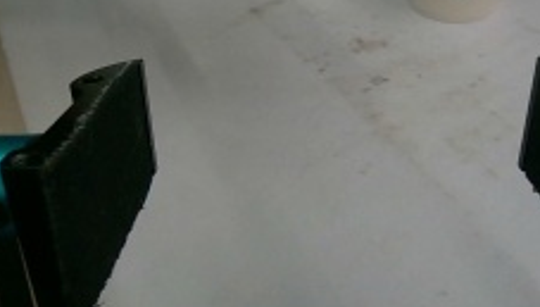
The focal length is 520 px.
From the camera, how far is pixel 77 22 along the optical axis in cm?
32.1

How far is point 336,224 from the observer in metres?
0.205

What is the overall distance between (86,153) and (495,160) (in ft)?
0.604

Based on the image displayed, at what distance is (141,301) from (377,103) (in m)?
0.137

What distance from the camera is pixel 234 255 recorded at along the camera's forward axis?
20.1cm

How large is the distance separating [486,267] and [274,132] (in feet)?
0.353

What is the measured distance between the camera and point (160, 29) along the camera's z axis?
1.009 ft

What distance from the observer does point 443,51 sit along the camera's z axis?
27.1cm

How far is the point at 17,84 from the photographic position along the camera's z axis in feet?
0.932

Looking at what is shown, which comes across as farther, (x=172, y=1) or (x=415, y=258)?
(x=172, y=1)

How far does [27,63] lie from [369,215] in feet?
0.699

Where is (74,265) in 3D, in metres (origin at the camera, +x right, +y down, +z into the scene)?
(-0.029, 0.016, 0.079)

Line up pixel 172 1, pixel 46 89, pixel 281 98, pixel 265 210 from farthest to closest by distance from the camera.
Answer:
pixel 172 1 → pixel 46 89 → pixel 281 98 → pixel 265 210

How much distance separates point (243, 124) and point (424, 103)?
0.088 meters

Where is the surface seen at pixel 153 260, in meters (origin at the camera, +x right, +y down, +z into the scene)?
(-0.044, 0.041, 0.203)

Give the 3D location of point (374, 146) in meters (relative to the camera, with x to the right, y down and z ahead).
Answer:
(0.047, -0.003, 0.230)

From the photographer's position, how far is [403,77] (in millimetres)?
259

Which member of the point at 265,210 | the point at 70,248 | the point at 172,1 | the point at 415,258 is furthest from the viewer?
the point at 172,1

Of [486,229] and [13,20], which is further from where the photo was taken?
[13,20]

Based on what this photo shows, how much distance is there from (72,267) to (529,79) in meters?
0.240

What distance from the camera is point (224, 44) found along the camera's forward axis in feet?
0.958

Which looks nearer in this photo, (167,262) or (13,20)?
(167,262)

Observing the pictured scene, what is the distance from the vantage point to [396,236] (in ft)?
0.651
